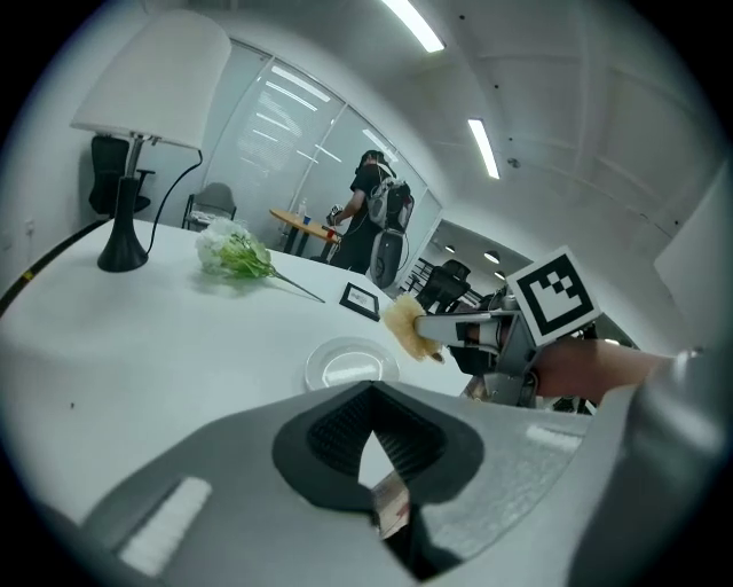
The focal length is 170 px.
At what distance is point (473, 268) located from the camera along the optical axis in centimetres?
389.5

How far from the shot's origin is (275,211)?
1.384 metres

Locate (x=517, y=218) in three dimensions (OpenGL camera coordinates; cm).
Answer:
(290.7, 150.5, -259.1)

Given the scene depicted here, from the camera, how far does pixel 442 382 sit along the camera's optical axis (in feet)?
1.077

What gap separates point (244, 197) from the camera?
155.4 cm

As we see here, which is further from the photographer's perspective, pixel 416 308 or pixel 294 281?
pixel 294 281

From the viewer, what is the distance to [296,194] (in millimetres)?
1892

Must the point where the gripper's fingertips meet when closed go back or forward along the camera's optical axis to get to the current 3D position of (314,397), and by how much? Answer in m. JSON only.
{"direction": "back", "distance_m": 0.033}

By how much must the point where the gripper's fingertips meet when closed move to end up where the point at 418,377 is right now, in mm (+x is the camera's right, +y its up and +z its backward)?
(89, -105, -197)

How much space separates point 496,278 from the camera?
138.36 inches

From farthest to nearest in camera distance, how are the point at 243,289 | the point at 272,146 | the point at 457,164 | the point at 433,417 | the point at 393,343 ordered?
the point at 457,164, the point at 272,146, the point at 393,343, the point at 243,289, the point at 433,417

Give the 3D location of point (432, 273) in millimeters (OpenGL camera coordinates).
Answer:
(704, 241, -1822)

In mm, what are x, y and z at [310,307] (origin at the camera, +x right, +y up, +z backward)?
(-116, -25, -339)

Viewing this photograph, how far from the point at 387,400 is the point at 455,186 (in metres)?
4.558

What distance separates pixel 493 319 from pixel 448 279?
179.7 cm

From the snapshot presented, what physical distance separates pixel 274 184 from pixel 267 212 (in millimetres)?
351

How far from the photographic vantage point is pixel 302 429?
0.164 ft

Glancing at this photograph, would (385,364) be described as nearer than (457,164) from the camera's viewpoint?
Yes

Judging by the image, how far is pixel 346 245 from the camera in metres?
1.211

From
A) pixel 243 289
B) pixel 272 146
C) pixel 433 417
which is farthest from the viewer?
pixel 272 146

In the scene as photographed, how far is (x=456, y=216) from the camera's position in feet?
11.427

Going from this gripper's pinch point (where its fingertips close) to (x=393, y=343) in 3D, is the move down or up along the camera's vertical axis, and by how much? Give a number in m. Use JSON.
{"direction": "down", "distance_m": 0.054}

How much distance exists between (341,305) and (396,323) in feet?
0.713

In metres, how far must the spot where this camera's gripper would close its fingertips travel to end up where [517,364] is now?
0.123

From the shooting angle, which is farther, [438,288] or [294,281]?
[438,288]

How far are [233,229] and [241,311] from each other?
0.546 feet

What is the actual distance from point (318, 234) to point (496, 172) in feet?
9.462
